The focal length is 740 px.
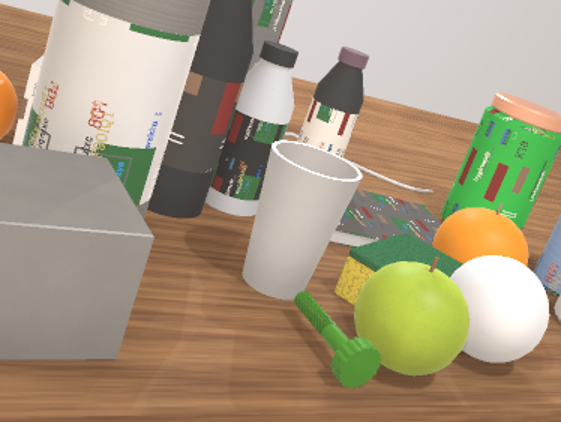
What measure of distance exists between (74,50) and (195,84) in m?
0.13

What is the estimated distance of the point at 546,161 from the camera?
0.74m

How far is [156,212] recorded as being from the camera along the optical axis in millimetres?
581

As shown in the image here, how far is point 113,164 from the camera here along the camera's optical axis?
17.82 inches

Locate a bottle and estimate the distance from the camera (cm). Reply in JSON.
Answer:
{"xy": [254, 131], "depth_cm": 60.2}

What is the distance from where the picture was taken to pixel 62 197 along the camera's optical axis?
0.38 metres

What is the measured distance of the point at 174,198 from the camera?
0.58 metres

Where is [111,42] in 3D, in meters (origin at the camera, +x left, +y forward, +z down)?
(0.096, 0.422, -0.096)

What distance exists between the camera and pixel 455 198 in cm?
78.4

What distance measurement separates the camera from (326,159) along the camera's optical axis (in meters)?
0.53

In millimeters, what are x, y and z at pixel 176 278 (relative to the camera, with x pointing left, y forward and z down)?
(69, 496, 44)

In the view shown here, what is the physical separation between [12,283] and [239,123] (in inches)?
11.42

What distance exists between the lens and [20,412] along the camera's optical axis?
340 millimetres

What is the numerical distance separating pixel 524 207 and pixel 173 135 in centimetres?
39.3
